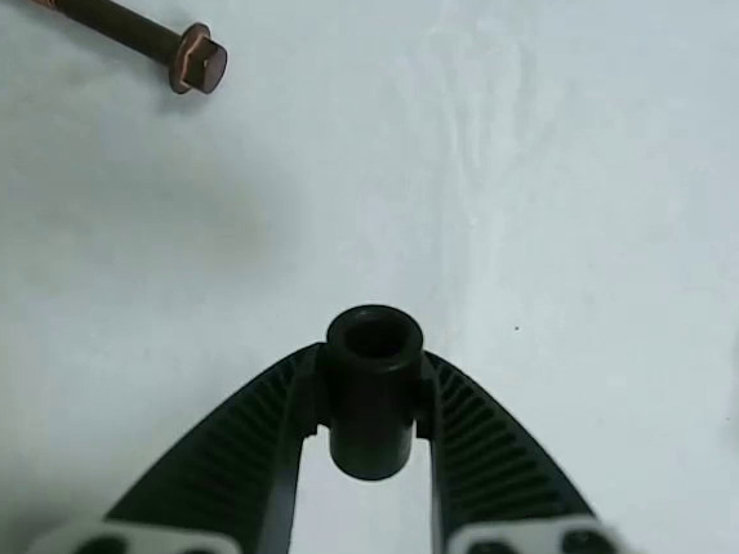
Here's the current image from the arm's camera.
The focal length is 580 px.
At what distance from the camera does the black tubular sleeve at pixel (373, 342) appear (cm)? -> 13.4 centimetres
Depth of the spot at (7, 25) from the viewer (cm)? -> 17.2 centimetres
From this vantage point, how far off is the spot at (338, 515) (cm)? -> 20.3 centimetres
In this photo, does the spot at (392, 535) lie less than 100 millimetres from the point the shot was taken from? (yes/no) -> no
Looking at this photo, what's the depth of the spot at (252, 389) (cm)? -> 11.7 centimetres
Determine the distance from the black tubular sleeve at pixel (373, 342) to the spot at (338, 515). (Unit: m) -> 0.097 metres
